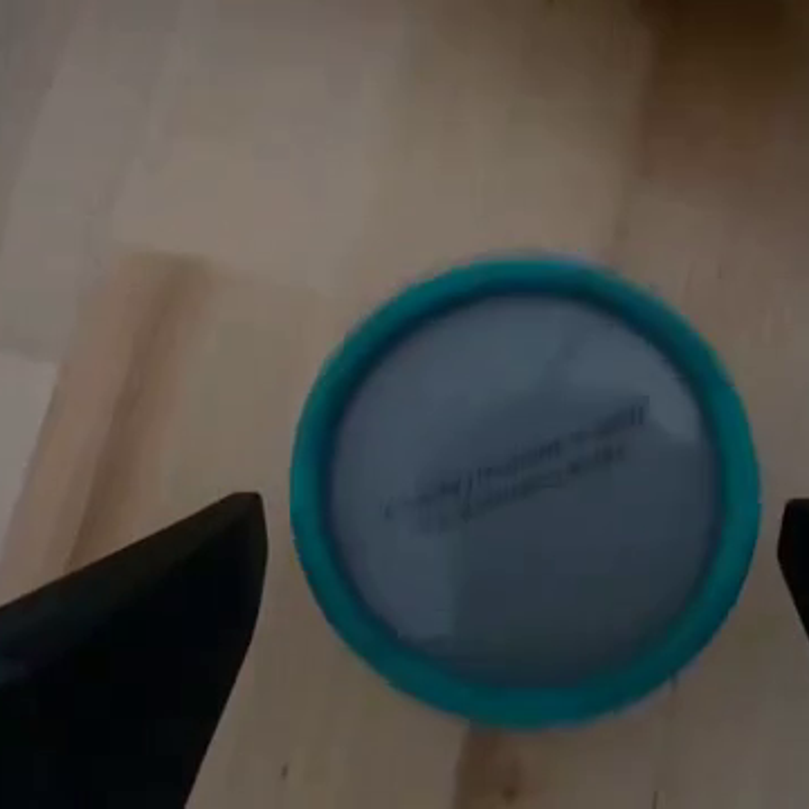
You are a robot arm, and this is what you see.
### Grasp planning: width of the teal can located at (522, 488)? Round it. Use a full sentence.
Width-wise, the teal can located at (522, 488) comes in at 6 cm.

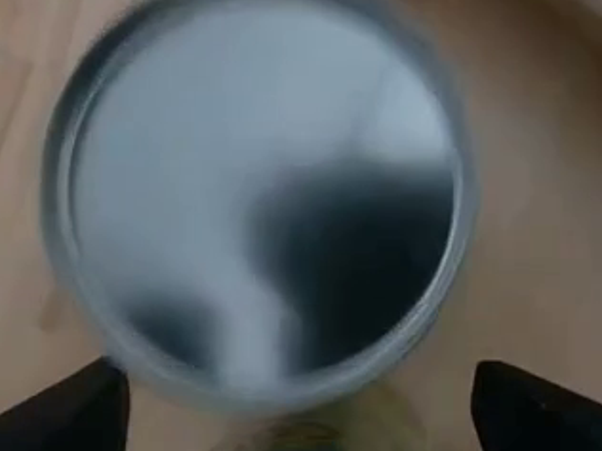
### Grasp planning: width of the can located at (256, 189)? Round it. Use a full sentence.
Width-wise, the can located at (256, 189) comes in at 6 cm.

